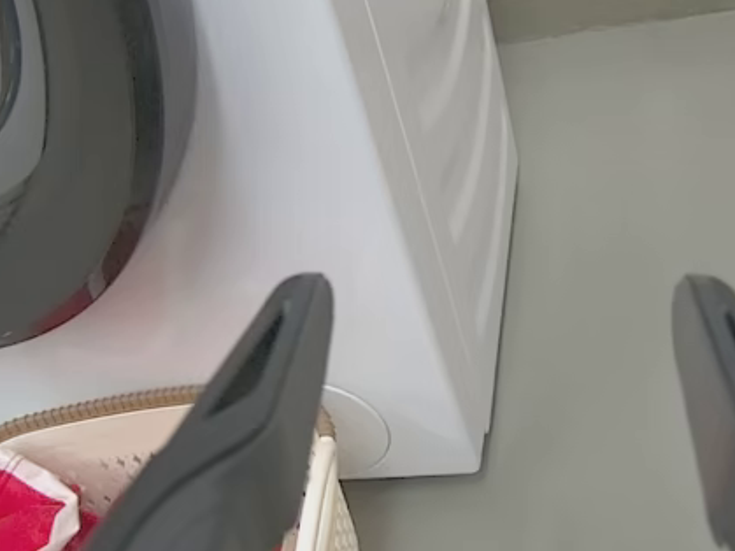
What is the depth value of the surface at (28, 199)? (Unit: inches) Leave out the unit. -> 19.9
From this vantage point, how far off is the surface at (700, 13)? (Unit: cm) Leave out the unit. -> 121.9
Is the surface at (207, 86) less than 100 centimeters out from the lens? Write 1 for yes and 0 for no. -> 1
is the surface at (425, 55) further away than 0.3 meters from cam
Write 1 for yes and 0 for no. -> 1
